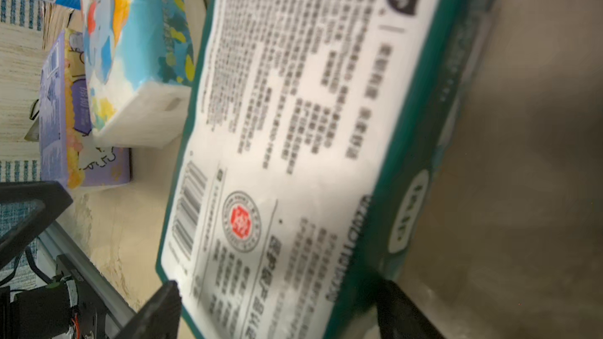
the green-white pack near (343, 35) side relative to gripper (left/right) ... right
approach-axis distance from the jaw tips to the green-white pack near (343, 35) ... 0.011 metres
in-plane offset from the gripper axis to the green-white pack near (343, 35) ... right by 0.015 metres / up by 0.078 metres
